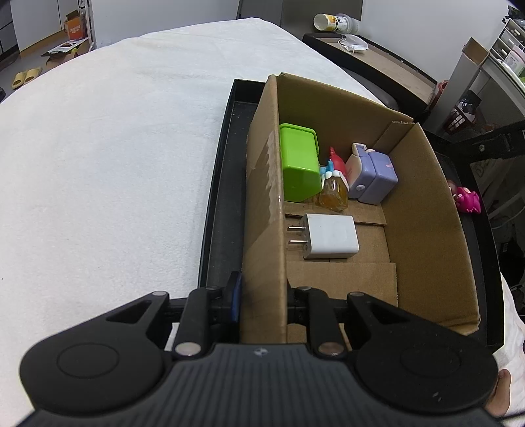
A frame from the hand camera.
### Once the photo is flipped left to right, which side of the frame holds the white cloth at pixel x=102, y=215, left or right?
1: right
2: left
1

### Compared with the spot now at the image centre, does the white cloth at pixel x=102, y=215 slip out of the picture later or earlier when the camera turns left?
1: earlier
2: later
2

